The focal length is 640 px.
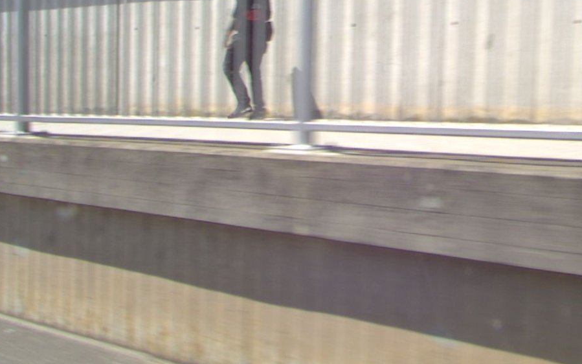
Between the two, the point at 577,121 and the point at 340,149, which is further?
the point at 577,121

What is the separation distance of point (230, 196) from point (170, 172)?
1.41ft

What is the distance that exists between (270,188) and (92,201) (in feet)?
4.34

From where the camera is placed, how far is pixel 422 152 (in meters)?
3.11

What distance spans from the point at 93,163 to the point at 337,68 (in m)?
1.65

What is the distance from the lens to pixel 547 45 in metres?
5.60

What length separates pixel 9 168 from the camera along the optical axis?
173 inches

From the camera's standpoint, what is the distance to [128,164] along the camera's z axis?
3.62 meters

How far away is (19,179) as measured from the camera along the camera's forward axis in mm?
4333

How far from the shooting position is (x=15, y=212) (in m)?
4.57

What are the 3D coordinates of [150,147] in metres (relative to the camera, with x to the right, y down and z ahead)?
(-0.74, -0.18, 3.57)

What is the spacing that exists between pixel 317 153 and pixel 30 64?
8.37 feet

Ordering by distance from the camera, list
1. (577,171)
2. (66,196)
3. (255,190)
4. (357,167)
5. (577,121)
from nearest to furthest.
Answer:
(577,171), (357,167), (255,190), (66,196), (577,121)

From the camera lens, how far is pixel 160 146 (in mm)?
3649

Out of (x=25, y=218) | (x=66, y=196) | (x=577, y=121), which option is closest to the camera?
(x=66, y=196)

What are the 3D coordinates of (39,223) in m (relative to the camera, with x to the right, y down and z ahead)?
(-1.58, 0.24, 4.42)

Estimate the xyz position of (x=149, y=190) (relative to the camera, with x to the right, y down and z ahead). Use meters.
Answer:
(-0.72, 0.03, 3.50)

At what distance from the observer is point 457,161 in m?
2.64

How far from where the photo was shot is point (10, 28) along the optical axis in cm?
455

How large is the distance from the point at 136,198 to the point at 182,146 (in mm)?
358

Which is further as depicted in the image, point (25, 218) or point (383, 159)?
point (25, 218)

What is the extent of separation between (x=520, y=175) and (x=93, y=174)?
2.52 m

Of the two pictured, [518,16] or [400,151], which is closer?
[400,151]
